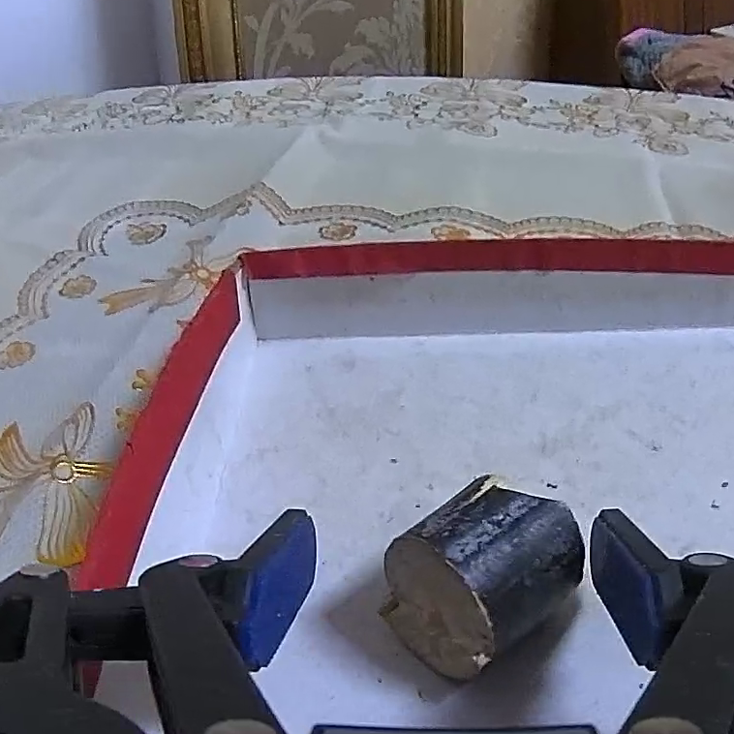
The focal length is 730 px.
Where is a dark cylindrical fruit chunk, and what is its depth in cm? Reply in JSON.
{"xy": [485, 599], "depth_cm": 13.5}
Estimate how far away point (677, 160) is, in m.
0.415
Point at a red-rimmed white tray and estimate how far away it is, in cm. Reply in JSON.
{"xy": [422, 260], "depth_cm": 24.4}
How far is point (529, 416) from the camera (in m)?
0.224
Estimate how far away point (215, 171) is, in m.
0.394
